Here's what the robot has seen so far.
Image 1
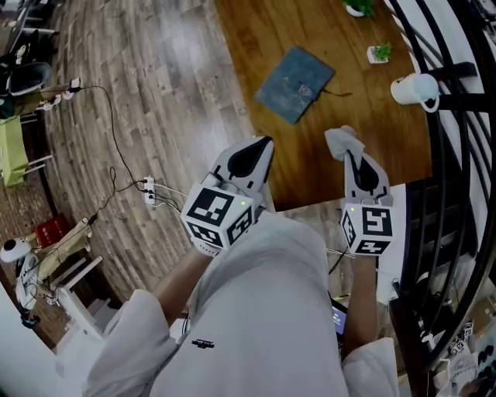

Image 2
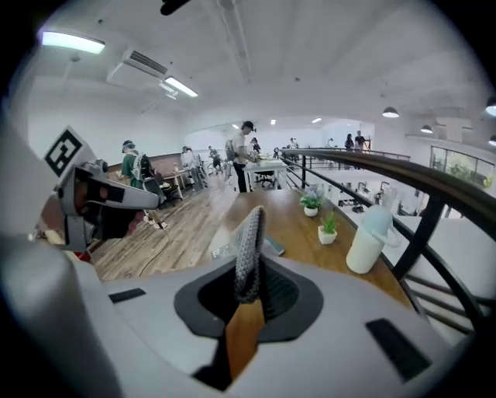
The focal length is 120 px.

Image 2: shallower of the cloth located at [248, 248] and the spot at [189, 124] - the cloth located at [248, 248]
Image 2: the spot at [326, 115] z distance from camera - 3.0 metres
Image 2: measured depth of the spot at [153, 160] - 2.9 metres
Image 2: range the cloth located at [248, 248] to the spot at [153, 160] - 4.2 metres
